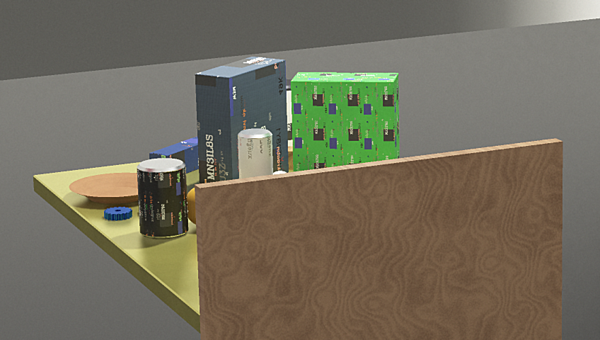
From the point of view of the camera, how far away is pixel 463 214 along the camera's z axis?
2.757 meters

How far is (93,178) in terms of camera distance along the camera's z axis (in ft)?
10.976

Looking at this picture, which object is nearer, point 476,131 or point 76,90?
point 476,131

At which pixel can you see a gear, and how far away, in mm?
(117, 213), 3152 mm

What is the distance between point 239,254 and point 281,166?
28.69 inches

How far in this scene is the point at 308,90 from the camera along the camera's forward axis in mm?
3098

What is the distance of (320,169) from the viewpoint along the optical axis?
8.771ft

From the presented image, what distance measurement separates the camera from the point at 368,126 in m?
3.097

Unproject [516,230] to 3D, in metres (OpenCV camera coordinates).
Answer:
(0.301, 0.084, 2.795)

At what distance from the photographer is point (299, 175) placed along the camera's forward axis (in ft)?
8.686

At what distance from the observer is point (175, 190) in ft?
9.930

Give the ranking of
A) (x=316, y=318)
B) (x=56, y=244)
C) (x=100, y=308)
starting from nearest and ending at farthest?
(x=316, y=318) → (x=100, y=308) → (x=56, y=244)

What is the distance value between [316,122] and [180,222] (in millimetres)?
263

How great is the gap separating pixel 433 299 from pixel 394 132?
1.328ft

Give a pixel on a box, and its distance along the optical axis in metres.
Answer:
(238, 110), 3.233 metres

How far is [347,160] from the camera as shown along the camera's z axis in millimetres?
3116

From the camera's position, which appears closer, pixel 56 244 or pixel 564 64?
pixel 56 244

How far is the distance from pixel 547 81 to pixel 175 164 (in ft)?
15.382

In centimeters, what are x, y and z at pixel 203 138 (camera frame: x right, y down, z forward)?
(-15.6, -5.1, 325.8)
